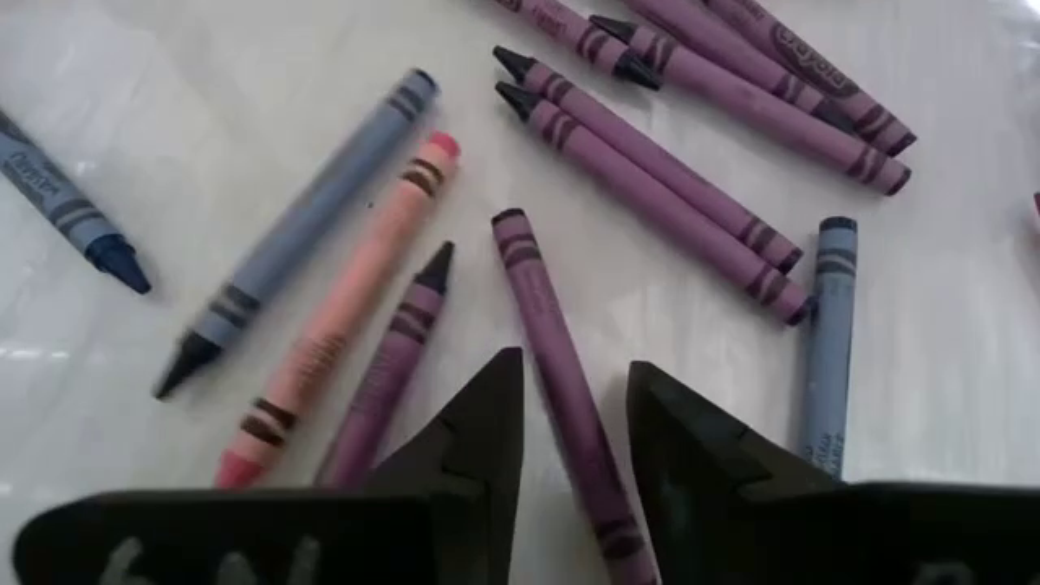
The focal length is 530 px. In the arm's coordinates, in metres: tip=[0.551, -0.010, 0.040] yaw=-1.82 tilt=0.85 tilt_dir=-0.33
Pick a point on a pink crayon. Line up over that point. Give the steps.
Pink crayon: pixel (337, 319)
Where the gripper would land: (571, 382)
Offset right in the picture ≈ -0.049 m
Offset up in the picture ≈ 0.011 m
Picture right, in the arm's axes = (cos(yaw), sin(yaw)) = (cos(-1.82), sin(-1.82)) = (-0.247, -0.969)
Picture up, in the arm's axes = (-sin(yaw), cos(yaw)) = (0.969, -0.247)
Move = offset right × picture right + offset up × picture up = -0.049 × (-0.247, -0.969) + 0.011 × (0.969, -0.247) = (0.023, 0.045) m
New position = tip + move = (0.551, -0.010) + (0.023, 0.045) = (0.574, 0.035) m
Length of the move = √(0.023² + 0.045²) = 0.051 m
Lined up already (within 0.02 m)? 0.051 ≥ 0.02, so no
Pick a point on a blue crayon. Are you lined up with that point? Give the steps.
Blue crayon: pixel (280, 252)
Where the gripper would land: (571, 382)
Offset right in the picture ≈ -0.063 m
Offset up in the picture ≈ 0.025 m
Picture right, in the arm's axes = (cos(yaw), sin(yaw)) = (cos(-1.82), sin(-1.82)) = (-0.247, -0.969)
Picture up, in the arm's axes = (-sin(yaw), cos(yaw)) = (0.969, -0.247)
Move = offset right × picture right + offset up × picture up = -0.063 × (-0.247, -0.969) + 0.025 × (0.969, -0.247) = (0.040, 0.055) m
New position = tip + move = (0.551, -0.010) + (0.040, 0.055) = (0.591, 0.045) m
Length of the move = √(0.040² + 0.055²) = 0.068 m
Lined up (within 0.02 m)? 0.068 ≥ 0.02, so no
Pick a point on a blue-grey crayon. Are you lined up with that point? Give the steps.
Blue-grey crayon: pixel (824, 407)
Where the gripper would land: (571, 382)
Offset right in the picture ≈ 0.054 m
Offset up in the picture ≈ -0.004 m
Picture right, in the arm's axes = (cos(yaw), sin(yaw)) = (cos(-1.82), sin(-1.82)) = (-0.247, -0.969)
Picture up, in the arm's axes = (-sin(yaw), cos(yaw)) = (0.969, -0.247)
Move = offset right × picture right + offset up × picture up = 0.054 × (-0.247, -0.969) + (-0.004) × (0.969, -0.247) = (-0.017, -0.051) m
New position = tip + move = (0.551, -0.010) + (-0.017, -0.051) = (0.534, -0.061) m
Length of the move = √((-0.017)² + (-0.051)²) = 0.054 m
Lined up (within 0.02 m)? 0.054 ≥ 0.02, so no
